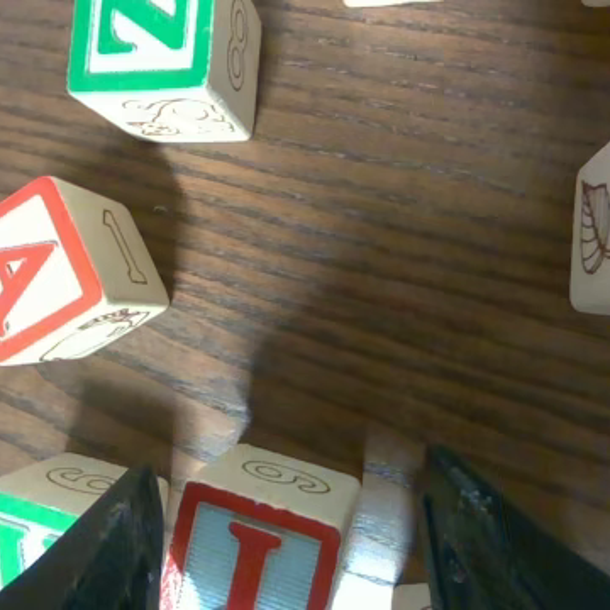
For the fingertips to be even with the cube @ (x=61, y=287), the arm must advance 1 in.
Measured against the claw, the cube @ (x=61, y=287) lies left.
